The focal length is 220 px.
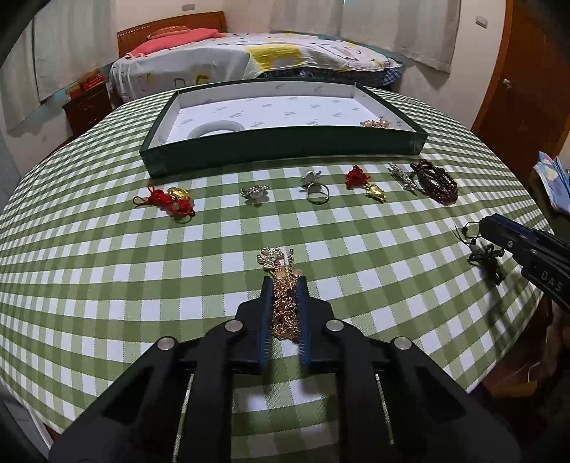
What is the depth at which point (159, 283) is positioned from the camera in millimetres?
126

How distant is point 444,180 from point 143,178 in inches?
13.42

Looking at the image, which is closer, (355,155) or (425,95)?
(355,155)

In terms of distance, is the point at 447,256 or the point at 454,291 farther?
the point at 447,256

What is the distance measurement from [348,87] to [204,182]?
0.341m

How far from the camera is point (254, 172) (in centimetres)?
19.7

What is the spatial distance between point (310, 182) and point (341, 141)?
6.4 cm

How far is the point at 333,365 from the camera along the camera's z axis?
0.064 meters

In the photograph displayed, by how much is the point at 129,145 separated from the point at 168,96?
0.951 ft

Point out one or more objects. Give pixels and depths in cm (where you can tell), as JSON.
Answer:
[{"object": "gold chain necklace", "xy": [283, 303]}, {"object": "green-checked tablecloth", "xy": [107, 267], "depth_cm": 12.7}, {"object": "white bangle", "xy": [217, 127]}]

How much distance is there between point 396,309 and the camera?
0.124 meters

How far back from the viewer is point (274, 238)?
154 millimetres

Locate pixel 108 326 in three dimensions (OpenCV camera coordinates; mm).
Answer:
(-119, 65, 101)

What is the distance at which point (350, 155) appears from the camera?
22.7cm

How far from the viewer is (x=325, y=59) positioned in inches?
26.11

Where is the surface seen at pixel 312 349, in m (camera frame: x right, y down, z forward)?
(0.009, 0.042, 0.069)

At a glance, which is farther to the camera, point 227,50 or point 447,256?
point 227,50

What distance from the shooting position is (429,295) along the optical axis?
5.09 inches
